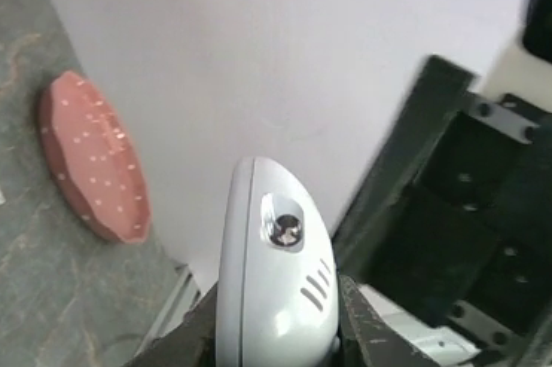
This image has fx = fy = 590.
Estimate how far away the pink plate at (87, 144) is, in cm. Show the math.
Actual size ≈ 18.3 cm
Edges: (54, 82), (133, 241)
Size in the image = √((133 − 54)² + (241 − 82)²) = 178 px
Depth = focal length × actual size ÷ size in the image = 590 × 18.3 ÷ 178 = 60.7 cm
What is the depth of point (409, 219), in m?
0.24
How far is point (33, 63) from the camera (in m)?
0.59
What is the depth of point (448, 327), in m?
0.24
